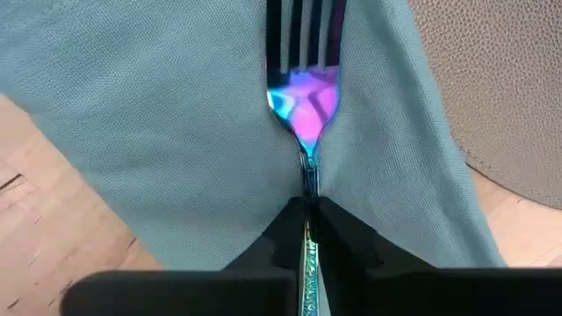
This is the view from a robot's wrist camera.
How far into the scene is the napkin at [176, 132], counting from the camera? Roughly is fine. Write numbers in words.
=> Ten centimetres.
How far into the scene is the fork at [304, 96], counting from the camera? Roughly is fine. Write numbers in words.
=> Ten centimetres.
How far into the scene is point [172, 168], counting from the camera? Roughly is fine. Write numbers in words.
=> Ten centimetres.
